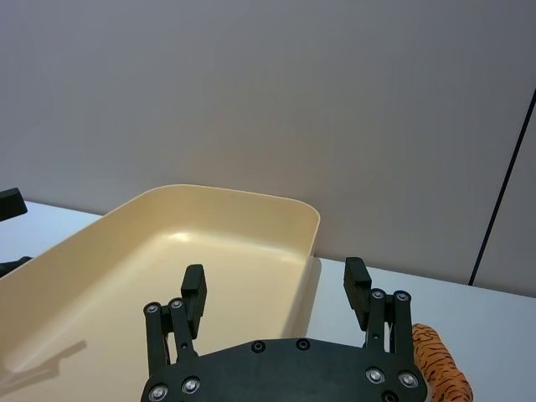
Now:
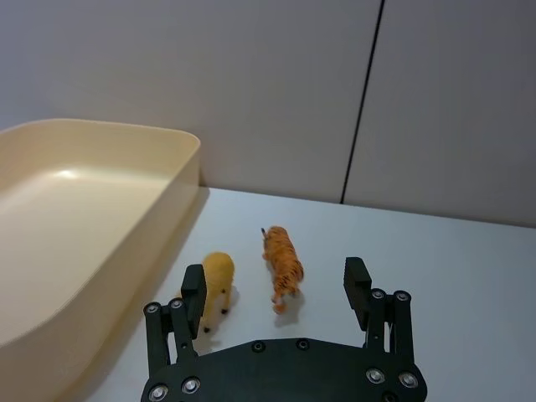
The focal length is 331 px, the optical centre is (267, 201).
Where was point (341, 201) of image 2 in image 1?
[470, 283]
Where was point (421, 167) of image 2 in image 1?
out of view
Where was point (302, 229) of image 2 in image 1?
[432, 316]
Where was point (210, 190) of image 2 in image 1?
[321, 261]
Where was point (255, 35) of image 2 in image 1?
[388, 110]
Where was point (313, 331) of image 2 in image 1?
out of view
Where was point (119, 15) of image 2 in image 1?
[248, 91]
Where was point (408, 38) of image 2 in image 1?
out of view
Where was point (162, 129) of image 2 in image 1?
[276, 197]
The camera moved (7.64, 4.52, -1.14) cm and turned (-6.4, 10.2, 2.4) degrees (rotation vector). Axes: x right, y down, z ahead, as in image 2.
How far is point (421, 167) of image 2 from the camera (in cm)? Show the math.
Same point in image 1: out of view, so can't triangulate
Depth by eye ~ 43.2 cm
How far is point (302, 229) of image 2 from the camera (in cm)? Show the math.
Same point in image 1: (432, 316)
Lens distortion: small
Without the rotation = (432, 316) rotated by (6.4, -10.2, -2.4) degrees = (364, 265)
Parallax in x = 364 - 302 = 62 px
Pixels from centre = 364 - 267 = 97 px
Depth = (focal length * move right - pixels from centre * move ahead) / parallax = (331 * 7.64 - 97 * (-1.14)) / 62 = (2528.84 - (-110.58)) / 62 = 2639.42 / 62 = 42.6 cm
